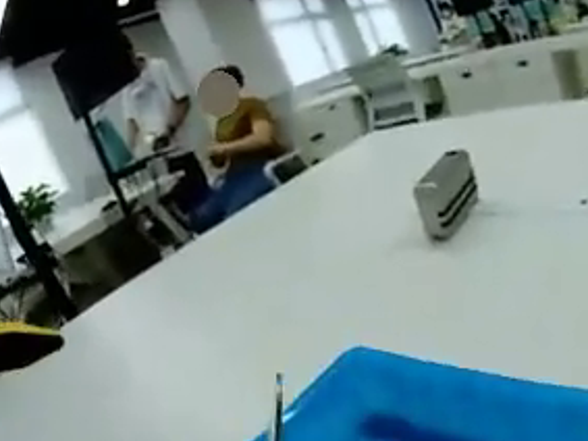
camera to the spot at (x=23, y=437) distance pls
Report lengths in centimetres. No need to be exact.
about 36 cm
camera to the spot at (x=59, y=400) distance pls
Report lengths in centimetres. No need to be exact.
about 42 cm
How far off is the spot at (x=337, y=244) from whoever took this picture (centimetres)? No need to be exact.
about 57 cm
What's the range from the camera to the spot at (x=584, y=258) (centimetres)? No need to be exact.
about 33 cm
How far from the camera would you say the spot at (x=582, y=154) is (centimetres)? No need to be exact.
about 53 cm
At what distance from the camera does the spot at (x=125, y=258) appear (centimetres)? No need to be exact.
about 260 cm
please estimate depth for the spot at (x=88, y=294)
Report lengths in centimetres. No need to be exact.
about 245 cm
Estimate the distance that separates the spot at (x=59, y=400) and the spot at (x=337, y=244). Report lengths in centimetres. No need to be exact.
about 40 cm
